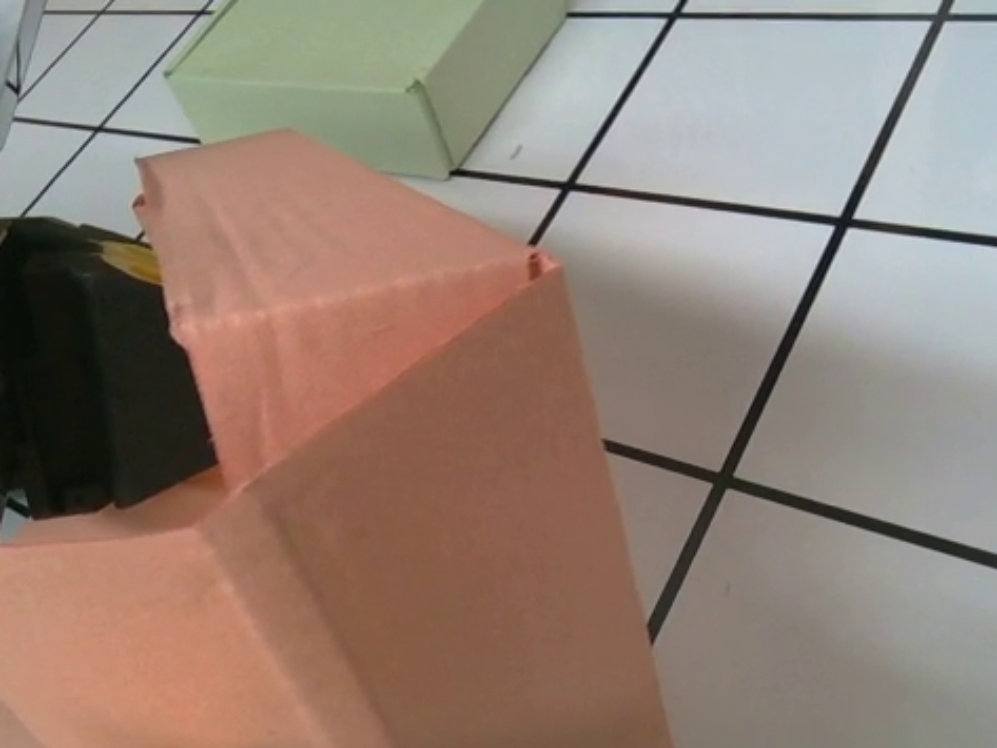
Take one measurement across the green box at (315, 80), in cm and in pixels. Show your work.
Actual size: about 15.9 cm
Opposite edges: (169, 80), (519, 80)
Apparent size = 519 - 169 = 350 px
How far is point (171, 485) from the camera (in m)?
0.21
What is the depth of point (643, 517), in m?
0.24
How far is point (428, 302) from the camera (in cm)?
8.7
